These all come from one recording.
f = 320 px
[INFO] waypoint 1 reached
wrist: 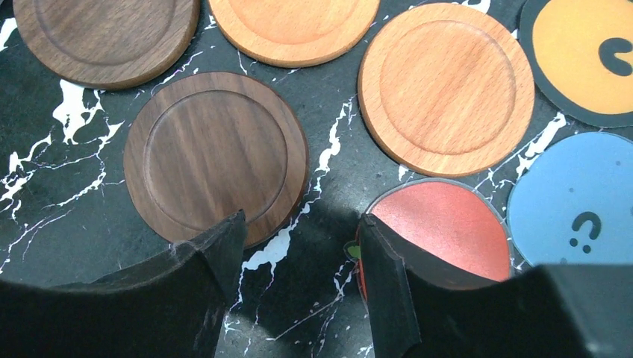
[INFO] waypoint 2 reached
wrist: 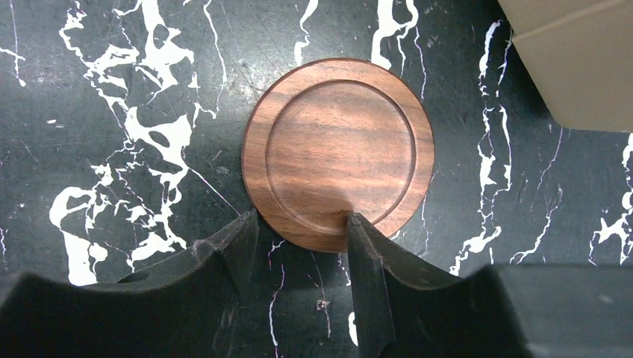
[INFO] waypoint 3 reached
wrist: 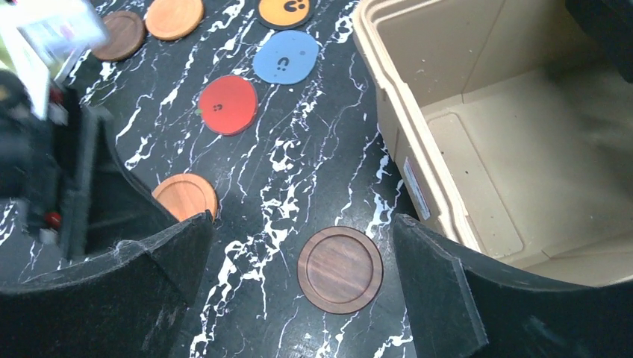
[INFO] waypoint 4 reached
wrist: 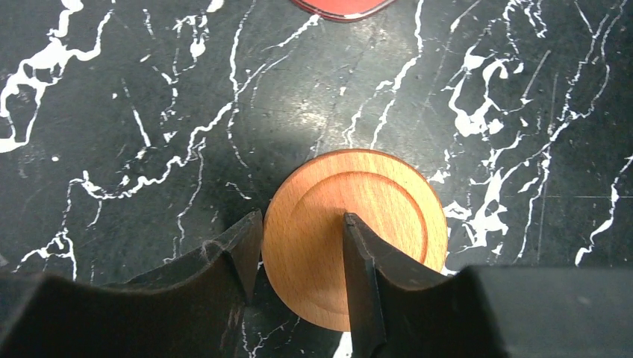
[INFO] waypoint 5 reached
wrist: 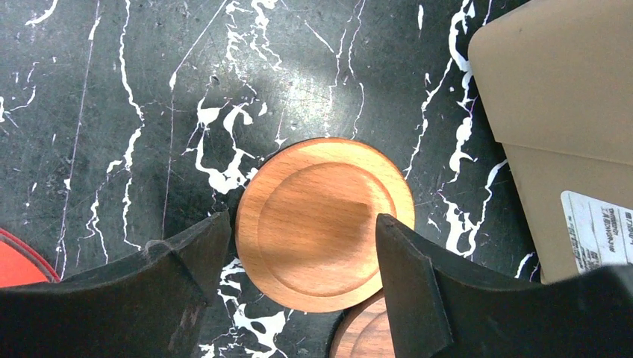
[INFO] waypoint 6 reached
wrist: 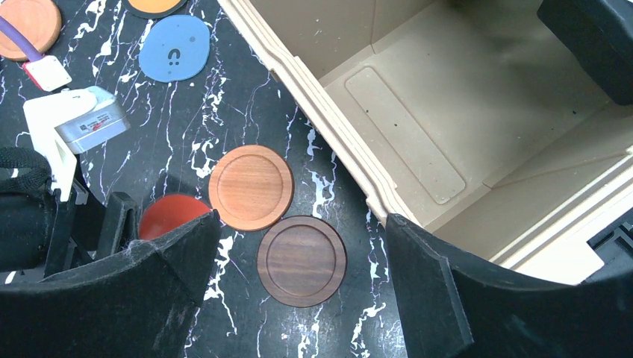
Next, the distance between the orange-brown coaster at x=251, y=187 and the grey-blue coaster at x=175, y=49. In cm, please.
19.2
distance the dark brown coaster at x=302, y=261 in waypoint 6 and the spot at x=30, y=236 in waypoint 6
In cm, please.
20.8
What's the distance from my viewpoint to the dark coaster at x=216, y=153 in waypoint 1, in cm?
16.3
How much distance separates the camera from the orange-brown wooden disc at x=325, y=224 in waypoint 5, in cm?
15.8
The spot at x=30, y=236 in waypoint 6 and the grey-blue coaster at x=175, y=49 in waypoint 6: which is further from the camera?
grey-blue coaster at x=175, y=49 in waypoint 6
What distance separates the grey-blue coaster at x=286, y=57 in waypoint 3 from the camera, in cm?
43.0
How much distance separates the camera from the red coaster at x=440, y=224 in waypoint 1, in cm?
16.3
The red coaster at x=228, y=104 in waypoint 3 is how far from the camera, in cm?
42.2
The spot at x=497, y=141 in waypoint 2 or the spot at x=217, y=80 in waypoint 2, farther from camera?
spot at x=497, y=141 in waypoint 2
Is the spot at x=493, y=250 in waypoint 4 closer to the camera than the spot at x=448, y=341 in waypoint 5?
No
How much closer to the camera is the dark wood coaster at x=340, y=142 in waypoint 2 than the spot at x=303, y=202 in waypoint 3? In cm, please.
22.3
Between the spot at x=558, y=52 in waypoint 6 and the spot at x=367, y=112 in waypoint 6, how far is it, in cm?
20.5
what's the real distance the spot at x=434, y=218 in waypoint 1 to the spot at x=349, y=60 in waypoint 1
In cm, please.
9.3
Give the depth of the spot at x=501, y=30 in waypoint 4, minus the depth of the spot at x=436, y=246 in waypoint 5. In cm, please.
5.5
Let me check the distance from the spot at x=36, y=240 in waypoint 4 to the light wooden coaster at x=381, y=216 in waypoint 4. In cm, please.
16.2
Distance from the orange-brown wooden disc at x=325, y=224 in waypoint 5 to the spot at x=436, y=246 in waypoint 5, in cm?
6.6
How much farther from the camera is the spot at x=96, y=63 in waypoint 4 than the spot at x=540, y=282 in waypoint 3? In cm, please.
7.4
